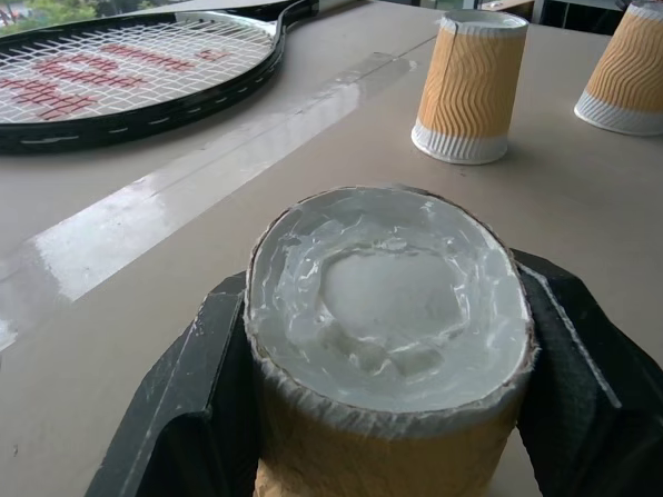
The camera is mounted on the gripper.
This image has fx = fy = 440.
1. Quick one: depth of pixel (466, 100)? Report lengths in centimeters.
27.2
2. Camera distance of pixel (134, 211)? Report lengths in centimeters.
24.1
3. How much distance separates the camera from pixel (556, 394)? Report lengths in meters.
0.066
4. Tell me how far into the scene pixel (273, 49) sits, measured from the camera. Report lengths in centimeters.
41.4
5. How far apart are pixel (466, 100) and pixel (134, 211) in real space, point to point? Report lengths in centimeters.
20.8
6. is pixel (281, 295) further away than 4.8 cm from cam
yes
